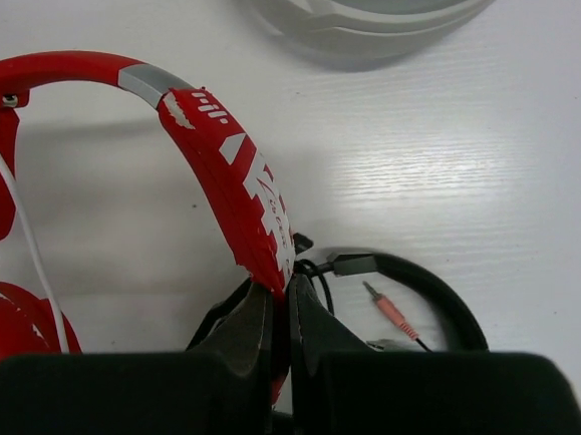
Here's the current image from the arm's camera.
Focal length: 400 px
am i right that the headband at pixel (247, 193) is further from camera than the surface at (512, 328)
no
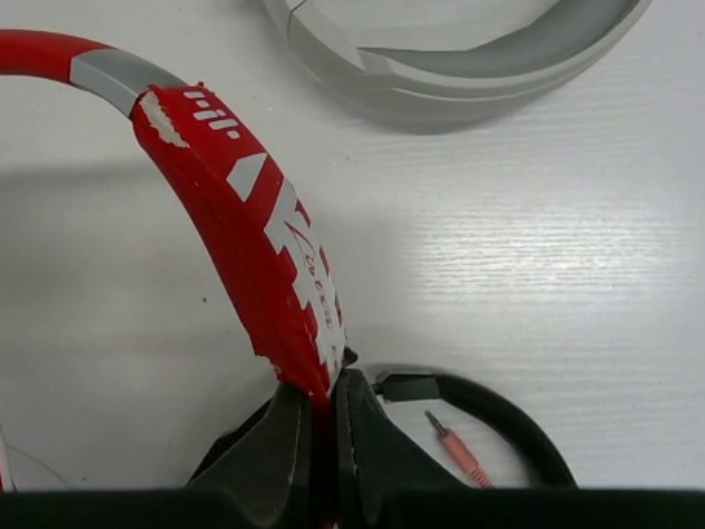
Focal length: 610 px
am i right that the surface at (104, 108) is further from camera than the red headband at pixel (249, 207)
yes
